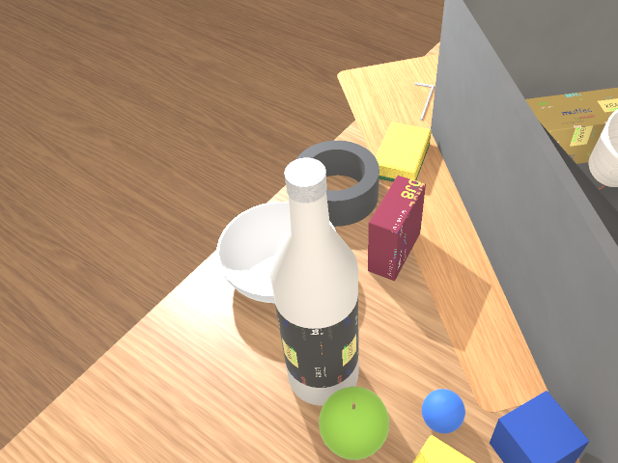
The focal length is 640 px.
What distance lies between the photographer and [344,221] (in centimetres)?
82.1

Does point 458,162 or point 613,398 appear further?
point 458,162

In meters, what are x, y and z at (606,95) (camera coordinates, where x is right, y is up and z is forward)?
(0.404, 0.185, 0.856)

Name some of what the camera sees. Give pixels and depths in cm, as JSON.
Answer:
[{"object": "sponge", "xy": [403, 151], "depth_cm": 86.9}, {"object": "ball", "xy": [443, 411], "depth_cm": 61.3}]

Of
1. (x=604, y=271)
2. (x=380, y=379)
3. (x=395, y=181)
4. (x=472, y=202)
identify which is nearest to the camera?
(x=604, y=271)

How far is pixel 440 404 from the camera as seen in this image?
24.24 inches

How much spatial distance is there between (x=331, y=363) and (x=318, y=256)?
0.142 metres

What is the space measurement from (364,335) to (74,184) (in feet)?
5.121

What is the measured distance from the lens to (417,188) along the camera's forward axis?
738mm

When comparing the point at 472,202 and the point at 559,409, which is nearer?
the point at 559,409

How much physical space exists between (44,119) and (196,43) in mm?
636

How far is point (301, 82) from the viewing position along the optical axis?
2.318m

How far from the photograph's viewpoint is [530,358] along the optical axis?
687 mm

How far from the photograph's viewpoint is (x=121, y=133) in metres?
2.188

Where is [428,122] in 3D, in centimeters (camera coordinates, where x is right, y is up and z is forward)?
(17.7, 16.1, 94.8)

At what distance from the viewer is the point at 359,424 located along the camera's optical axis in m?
0.589

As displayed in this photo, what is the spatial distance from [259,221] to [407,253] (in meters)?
0.187

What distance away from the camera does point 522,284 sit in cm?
68.1
